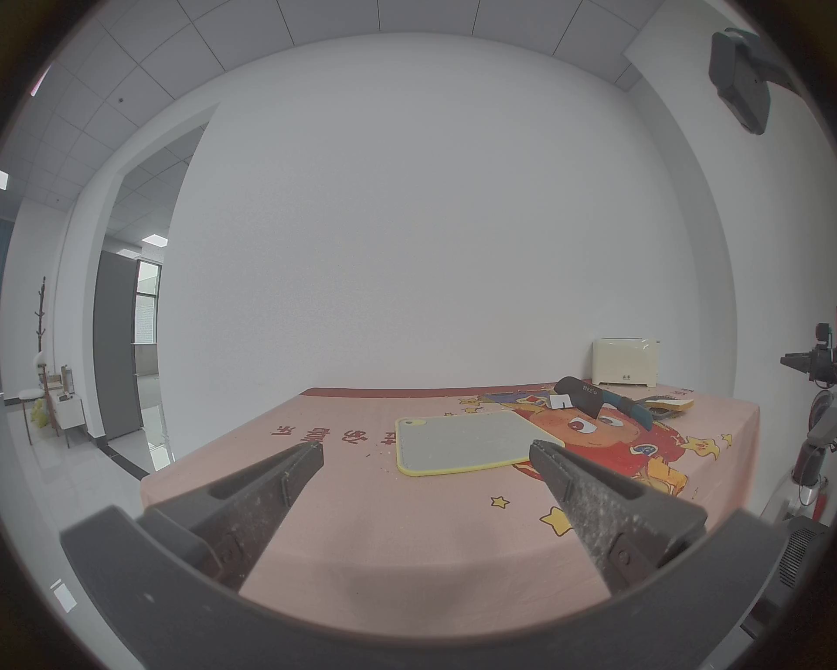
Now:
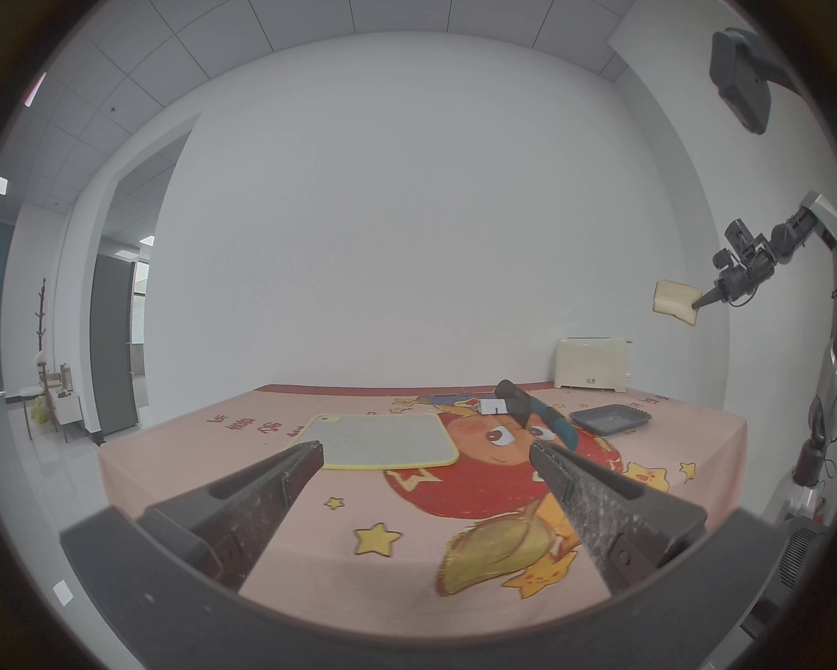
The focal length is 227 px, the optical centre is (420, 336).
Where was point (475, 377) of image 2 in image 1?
[522, 376]
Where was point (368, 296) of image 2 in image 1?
[420, 297]
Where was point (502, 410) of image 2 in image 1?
[568, 404]
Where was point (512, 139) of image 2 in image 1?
[548, 148]
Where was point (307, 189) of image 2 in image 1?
[351, 185]
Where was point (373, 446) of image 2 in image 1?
[482, 444]
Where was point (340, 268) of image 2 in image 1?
[391, 268]
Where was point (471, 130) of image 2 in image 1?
[510, 138]
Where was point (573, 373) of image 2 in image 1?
[610, 370]
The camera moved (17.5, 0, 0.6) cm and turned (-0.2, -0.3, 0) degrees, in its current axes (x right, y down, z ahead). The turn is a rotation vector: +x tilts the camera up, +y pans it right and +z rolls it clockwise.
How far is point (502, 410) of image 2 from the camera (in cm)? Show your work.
Same point in image 1: (568, 404)
Lens distortion: too large to triangulate
Depth by eye ≈ 46.2 cm
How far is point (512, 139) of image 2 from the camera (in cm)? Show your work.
Same point in image 1: (548, 148)
Lens distortion: too large to triangulate
Depth by eye ≈ 70.5 cm
